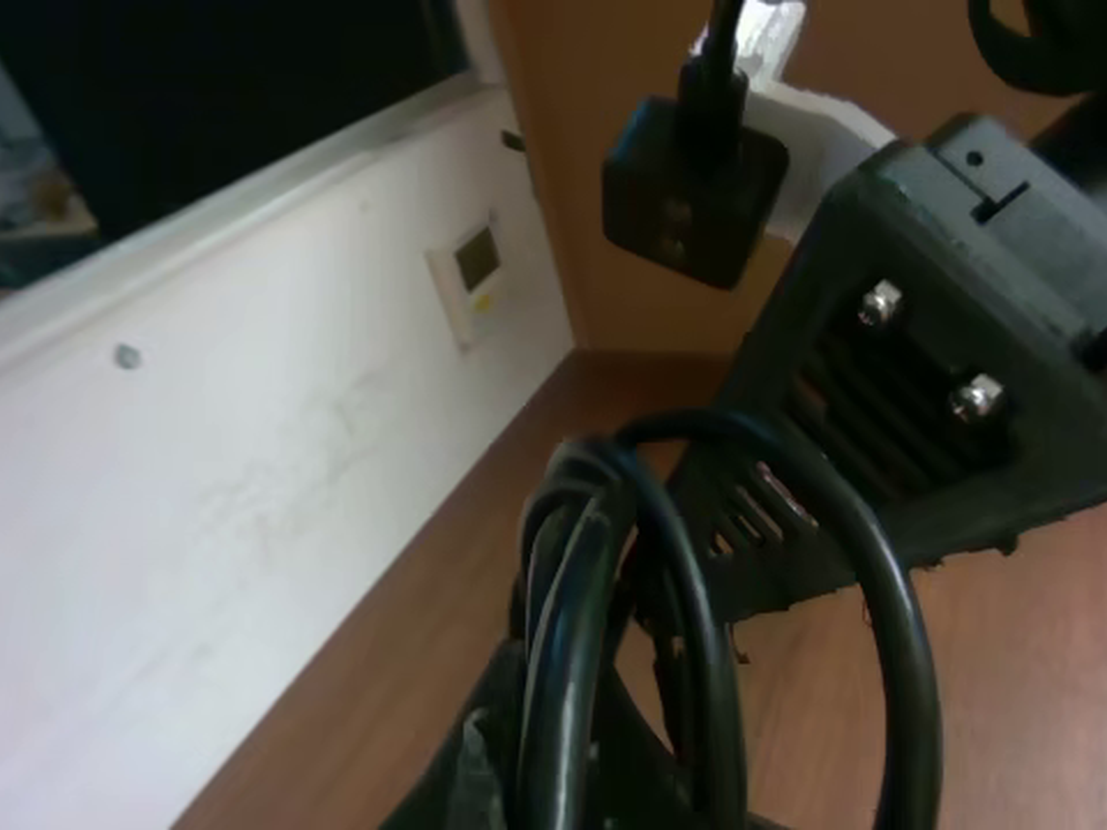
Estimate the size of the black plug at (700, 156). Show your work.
Actual size ≈ 5.4 cm
Endpoints: (655, 260), (737, 74)
Apparent size = √((737 − 655)² + (260 − 74)²) = 203 px
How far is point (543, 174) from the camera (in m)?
0.985
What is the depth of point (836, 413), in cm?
13.0
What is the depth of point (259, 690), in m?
0.658
